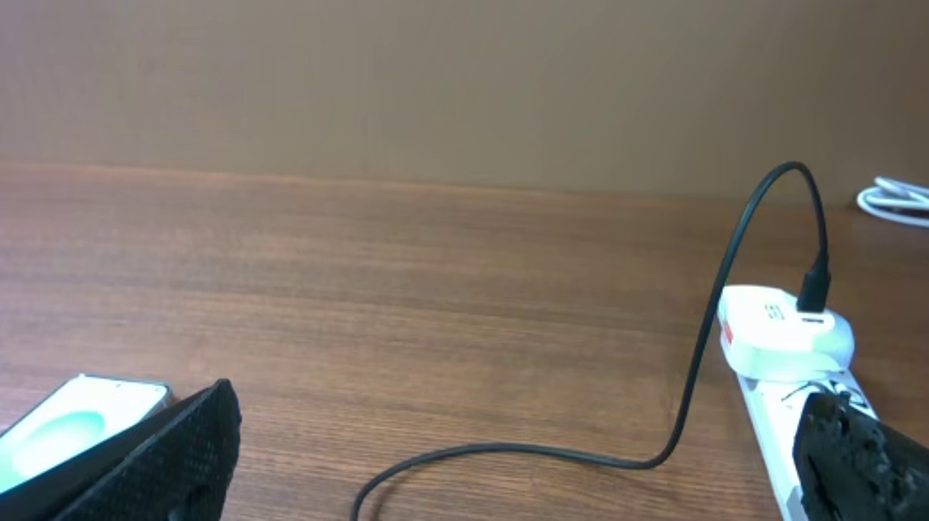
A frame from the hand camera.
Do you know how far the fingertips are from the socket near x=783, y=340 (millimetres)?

282

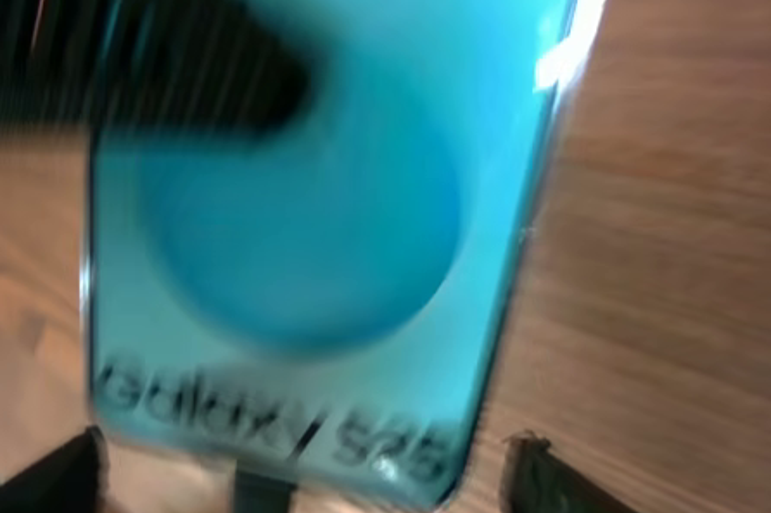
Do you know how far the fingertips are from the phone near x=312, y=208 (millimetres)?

44

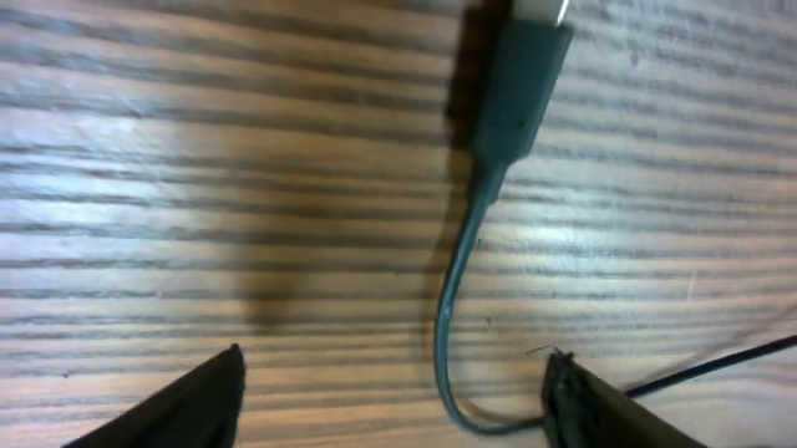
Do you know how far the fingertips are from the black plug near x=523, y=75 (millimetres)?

69

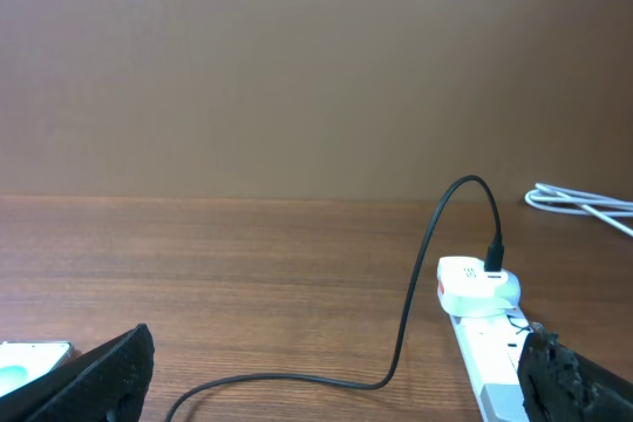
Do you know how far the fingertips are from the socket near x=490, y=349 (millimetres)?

262

